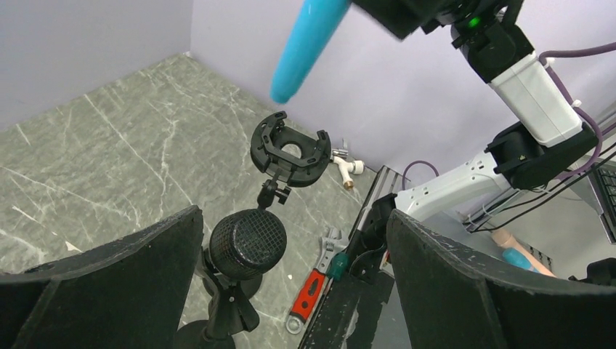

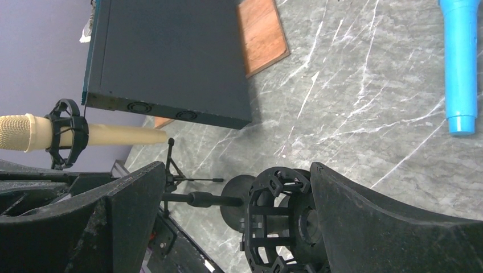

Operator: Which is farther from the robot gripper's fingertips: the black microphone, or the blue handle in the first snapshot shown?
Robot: blue handle
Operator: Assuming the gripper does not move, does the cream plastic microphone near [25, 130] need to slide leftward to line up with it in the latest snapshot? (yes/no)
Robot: No
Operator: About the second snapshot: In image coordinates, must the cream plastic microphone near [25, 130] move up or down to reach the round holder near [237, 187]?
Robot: down
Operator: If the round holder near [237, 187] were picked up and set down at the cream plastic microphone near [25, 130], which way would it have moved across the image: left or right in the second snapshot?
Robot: left
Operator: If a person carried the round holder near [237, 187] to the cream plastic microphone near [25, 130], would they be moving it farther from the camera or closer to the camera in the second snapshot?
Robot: closer
